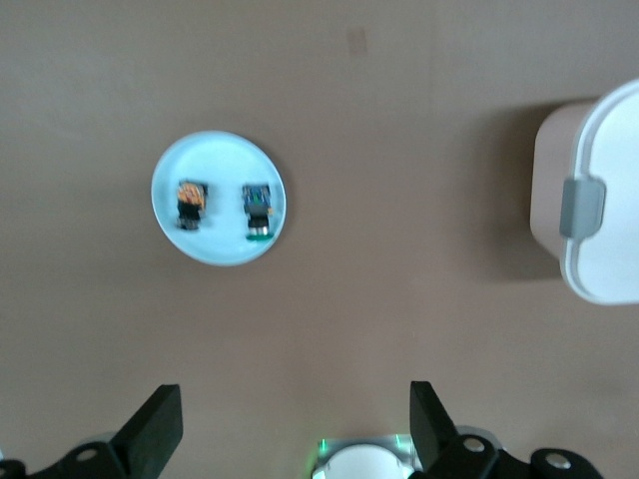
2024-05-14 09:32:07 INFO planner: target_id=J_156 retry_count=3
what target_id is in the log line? J_156
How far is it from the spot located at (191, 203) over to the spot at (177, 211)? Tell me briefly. Approximately 4.3 cm.
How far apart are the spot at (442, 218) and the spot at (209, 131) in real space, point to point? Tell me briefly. 34.5 cm
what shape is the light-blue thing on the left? round
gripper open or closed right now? open
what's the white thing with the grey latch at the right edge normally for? storing things
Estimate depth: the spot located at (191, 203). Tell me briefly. 52.2 cm.
